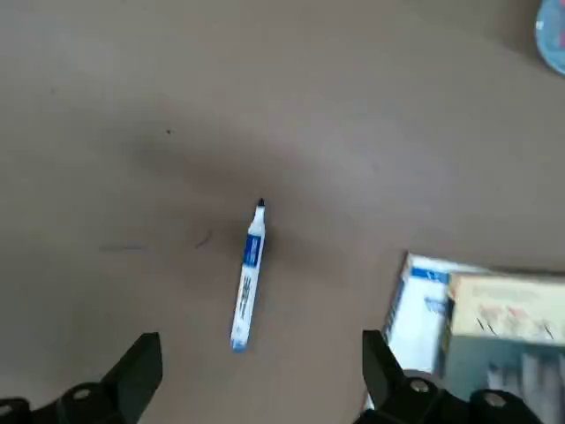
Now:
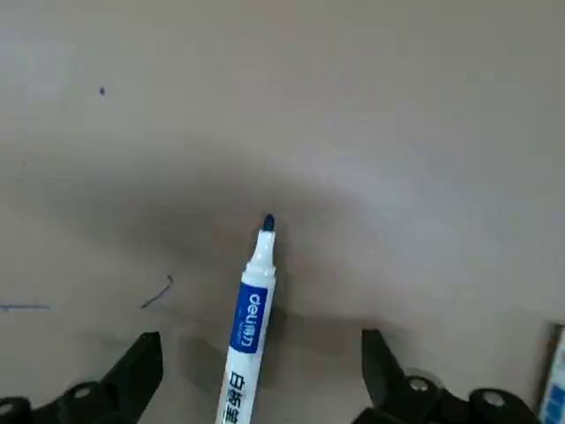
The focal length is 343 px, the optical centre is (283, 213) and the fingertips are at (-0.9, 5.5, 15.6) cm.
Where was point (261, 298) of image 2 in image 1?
[258, 241]
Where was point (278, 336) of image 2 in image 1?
[270, 249]
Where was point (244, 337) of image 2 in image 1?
[250, 260]
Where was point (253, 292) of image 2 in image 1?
[254, 238]
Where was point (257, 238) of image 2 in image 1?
[255, 210]
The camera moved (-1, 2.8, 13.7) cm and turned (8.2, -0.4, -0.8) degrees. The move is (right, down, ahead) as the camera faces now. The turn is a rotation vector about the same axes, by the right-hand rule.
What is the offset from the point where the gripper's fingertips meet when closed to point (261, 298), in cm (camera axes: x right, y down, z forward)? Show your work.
Match in image 1: (258, 241)
Lens distortion: small
Corrected for the turn = (258, 241) rotated by (-8.2, 0.4, 0.8) degrees = (259, 291)
Shift in y = 291 - 298 = -7 px, too small to triangulate
Depth by eye ~ 14.2 cm
Right of the camera = (x - centre x) * depth / focal length = (261 - 283) * 14.2 / 343 = -0.9 cm
Down from the camera = (y - centre y) * depth / focal length = (298 - 213) * 14.2 / 343 = 3.5 cm
Offset = (right, down, depth) - fingertips = (-0.9, 3.5, 14.2) - (-0.9, 5.5, 15.6) = (0.0, -2.0, -1.4) cm
Between the fingers? no
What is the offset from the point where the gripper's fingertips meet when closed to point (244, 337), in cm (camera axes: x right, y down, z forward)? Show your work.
Match in image 1: (250, 260)
Lens distortion: small
Corrected for the turn = (250, 260) rotated by (-8.2, 0.4, 0.8) degrees = (250, 311)
Shift in y = 311 - 337 = -26 px
Pixels from centre = 311 - 213 = 98 px
Depth = (focal length * move down - pixels from centre * move ahead) / shift = (343 * 2.8 - 98 * 13.7) / (-26) = (960.4 - 1342.6) / (-26) = -382.2 / (-26) = 14.7 cm
Right of the camera = (x - centre x) * depth / focal length = (244 - 283) * 14.7 / 343 = -1.7 cm
Down from the camera = (y - centre y) * depth / focal length = (337 - 213) * 14.7 / 343 = 5.3 cm
Offset = (right, down, depth) - fingertips = (-1.7, 5.3, 14.7) - (-0.9, 5.5, 15.6) = (-0.8, -0.2, -0.9) cm
Between the fingers? yes
